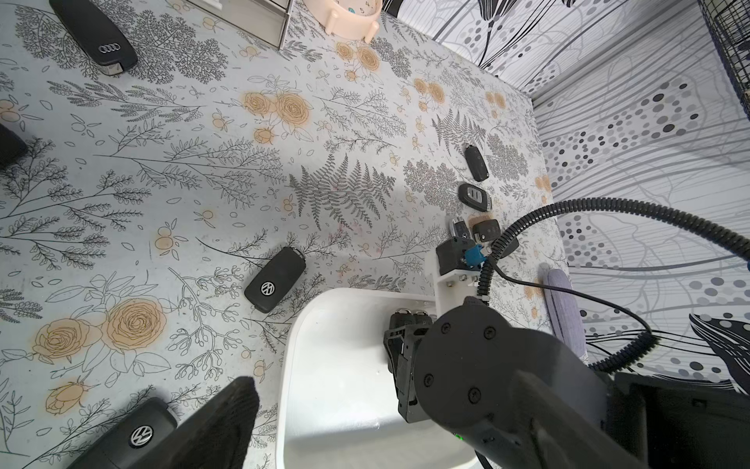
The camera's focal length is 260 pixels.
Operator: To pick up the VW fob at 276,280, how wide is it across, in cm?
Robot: 3.4 cm
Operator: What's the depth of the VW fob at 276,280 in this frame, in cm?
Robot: 26.6 cm
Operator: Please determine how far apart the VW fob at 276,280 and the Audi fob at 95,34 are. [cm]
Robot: 25.6 cm
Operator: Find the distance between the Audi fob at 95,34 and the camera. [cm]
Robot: 23.1 cm
